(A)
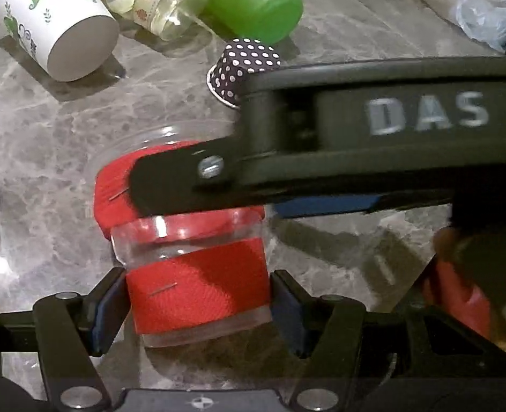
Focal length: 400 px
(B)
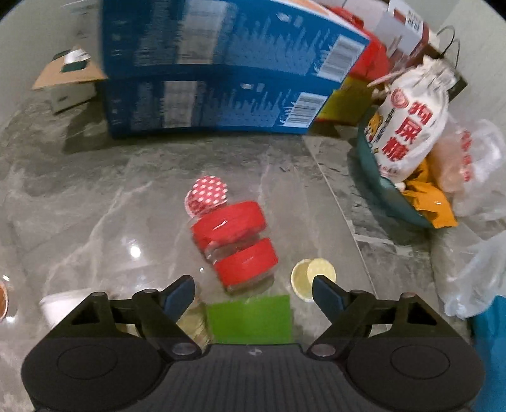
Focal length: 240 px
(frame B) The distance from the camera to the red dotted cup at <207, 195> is 23.6 cm.
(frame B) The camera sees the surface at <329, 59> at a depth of 23.0 cm.
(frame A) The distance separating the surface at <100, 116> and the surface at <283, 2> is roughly 14.9 cm.
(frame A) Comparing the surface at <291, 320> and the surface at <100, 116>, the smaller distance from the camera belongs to the surface at <291, 320>.
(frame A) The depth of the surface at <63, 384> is 6.0 cm.
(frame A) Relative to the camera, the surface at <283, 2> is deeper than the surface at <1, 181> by 8.0 cm.
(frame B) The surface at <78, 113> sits 26.4 cm from the camera.
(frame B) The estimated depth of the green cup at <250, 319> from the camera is 16.2 cm.
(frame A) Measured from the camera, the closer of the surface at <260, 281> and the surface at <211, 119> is the surface at <260, 281>.
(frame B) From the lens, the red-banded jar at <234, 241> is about 19.3 cm away.
